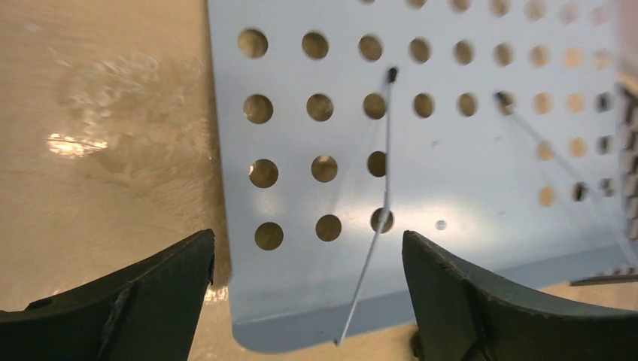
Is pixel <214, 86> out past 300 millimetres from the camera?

no

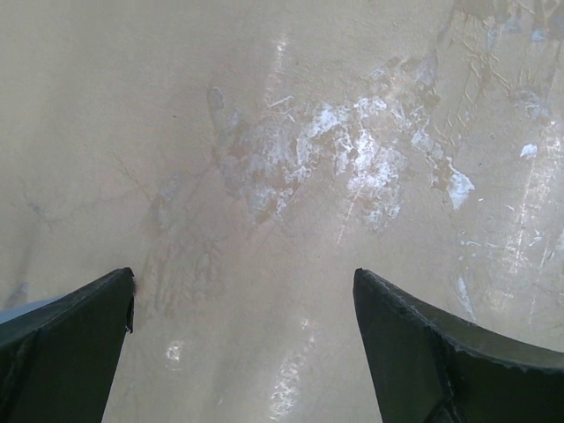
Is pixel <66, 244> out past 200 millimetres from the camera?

yes

